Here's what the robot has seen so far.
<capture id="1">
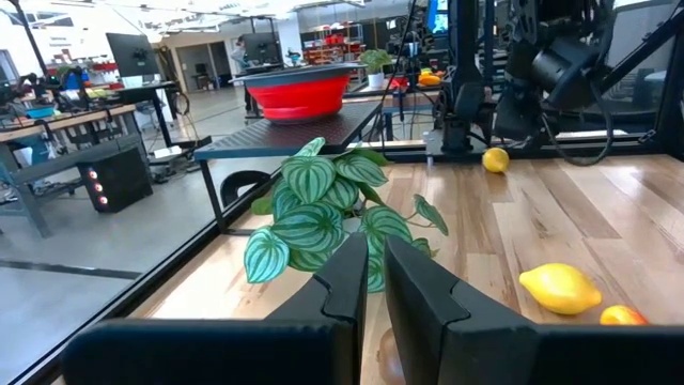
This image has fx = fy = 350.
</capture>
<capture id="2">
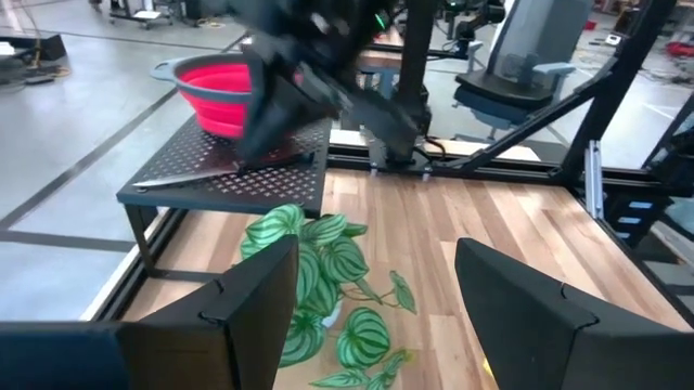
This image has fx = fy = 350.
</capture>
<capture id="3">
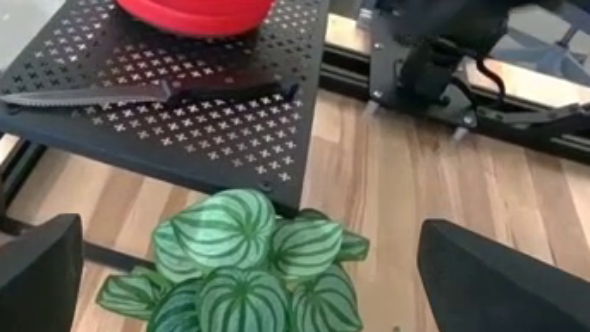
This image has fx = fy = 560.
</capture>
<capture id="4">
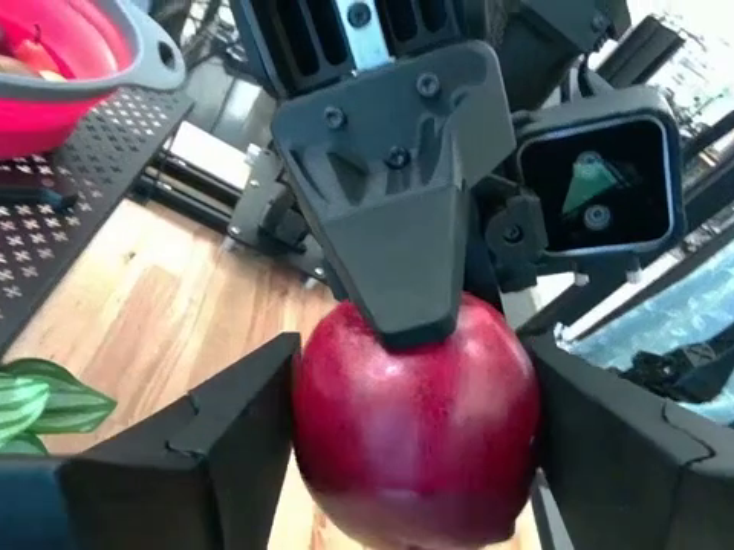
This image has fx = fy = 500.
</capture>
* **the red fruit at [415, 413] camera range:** 0.08 metres
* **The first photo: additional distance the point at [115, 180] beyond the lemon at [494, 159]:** 2.62 metres
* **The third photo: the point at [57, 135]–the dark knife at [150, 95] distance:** 0.07 metres
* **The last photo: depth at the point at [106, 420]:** 0.36 metres
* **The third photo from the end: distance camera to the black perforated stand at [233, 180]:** 0.42 metres
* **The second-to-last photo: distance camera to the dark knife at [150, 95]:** 0.37 metres
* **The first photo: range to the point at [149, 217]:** 3.05 metres
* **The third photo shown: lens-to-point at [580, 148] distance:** 0.71 metres
